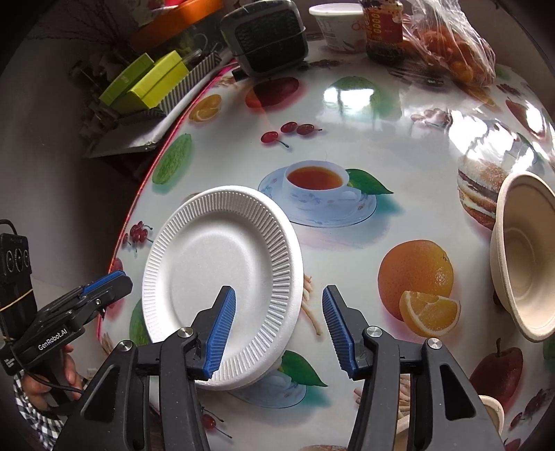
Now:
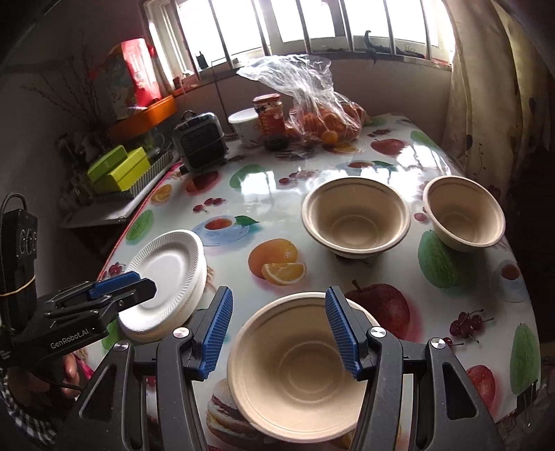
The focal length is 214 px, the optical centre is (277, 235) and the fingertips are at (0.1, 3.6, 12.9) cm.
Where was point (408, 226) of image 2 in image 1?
out of view
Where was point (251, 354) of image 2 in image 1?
out of view
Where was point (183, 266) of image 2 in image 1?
[254, 264]
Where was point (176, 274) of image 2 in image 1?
[241, 277]
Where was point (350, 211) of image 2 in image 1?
[519, 223]
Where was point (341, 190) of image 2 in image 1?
[523, 191]
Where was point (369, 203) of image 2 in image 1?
[541, 224]
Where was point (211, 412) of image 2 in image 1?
out of view
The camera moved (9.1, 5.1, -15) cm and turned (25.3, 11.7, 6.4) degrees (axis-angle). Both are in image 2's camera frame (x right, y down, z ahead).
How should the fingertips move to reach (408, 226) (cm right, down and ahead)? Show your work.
Match in image 1: out of view, so can't triangulate
Depth by eye ≈ 20.0 cm
Right of the camera ≈ 14.2 cm
Down from the camera ≈ -1.0 cm
Offset = (right, down, depth) - fingertips = (14.2, -1.0, 20.0) - (0.1, 3.6, 12.9) = (14.1, -4.6, 7.1) cm
Between the fingers? no
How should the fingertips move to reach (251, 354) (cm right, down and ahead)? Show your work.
Match in image 1: out of view, so can't triangulate
Depth by eye ≈ 16.8 cm
Right of the camera ≈ -2.3 cm
Down from the camera ≈ 10.5 cm
Offset = (right, down, depth) - fingertips = (-2.3, 10.5, 16.8) - (0.1, 3.6, 12.9) = (-2.4, 6.9, 3.9) cm
Between the fingers? no
